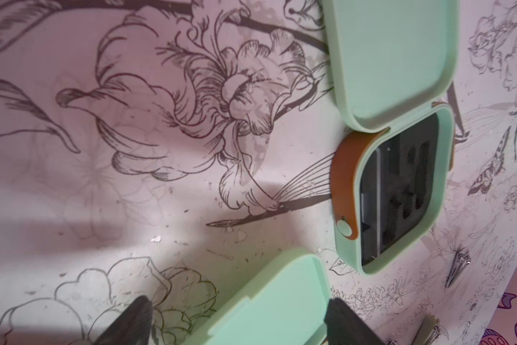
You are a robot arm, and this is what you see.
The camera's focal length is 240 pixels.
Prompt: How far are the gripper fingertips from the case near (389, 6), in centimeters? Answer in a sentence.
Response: Measured at the fingertips, my distance to the case near (389, 6) is 16.8 cm.

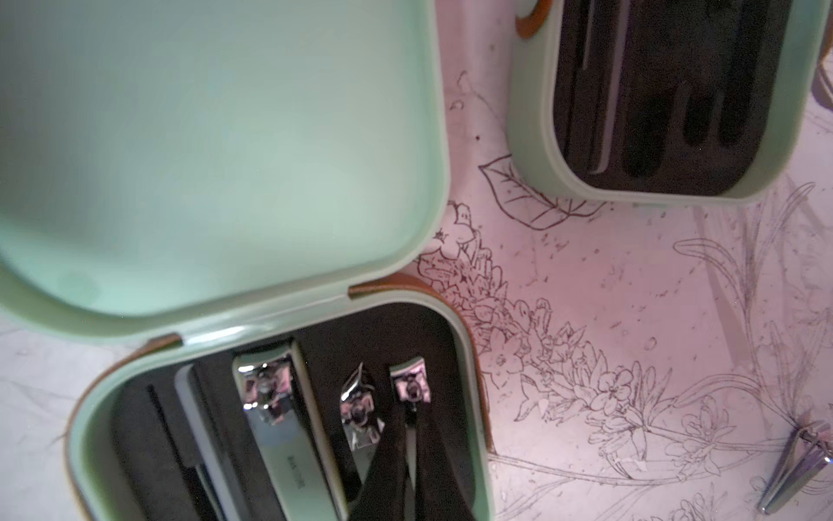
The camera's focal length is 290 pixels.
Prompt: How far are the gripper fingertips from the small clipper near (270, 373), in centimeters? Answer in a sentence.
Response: Measured at the fingertips, my distance to the small clipper near (270, 373) is 4.6 cm.

